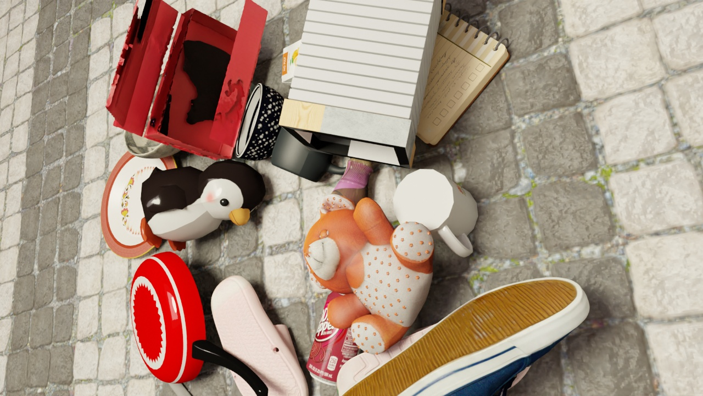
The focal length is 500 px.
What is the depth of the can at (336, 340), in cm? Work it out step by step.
Edges: (341, 295), (316, 379)
Real size ≈ 11.6 cm
Apparent size = √((341 - 316)² + (379 - 295)²) = 88 px
Depth = focal length · real size / apparent size = 500 · 11.6 / 88 = 65.9 cm
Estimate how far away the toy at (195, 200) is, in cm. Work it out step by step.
Edges: (143, 210), (265, 194)
Real size ≈ 19.7 cm
Apparent size = √((265 - 143)² + (210 - 194)²) = 123 px
Depth = focal length · real size / apparent size = 500 · 19.7 / 123 = 80.1 cm
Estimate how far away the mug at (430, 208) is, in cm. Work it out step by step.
Edges: (397, 185), (474, 228)
Real size ≈ 10.6 cm
Apparent size = √((474 - 397)² + (228 - 185)²) = 88 px
Depth = focal length · real size / apparent size = 500 · 10.6 / 88 = 60.2 cm
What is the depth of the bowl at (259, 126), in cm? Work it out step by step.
Edges: (270, 87), (250, 160)
Real size ≈ 12.0 cm
Apparent size = √((270 - 250)² + (160 - 87)²) = 76 px
Depth = focal length · real size / apparent size = 500 · 12.0 / 76 = 78.9 cm
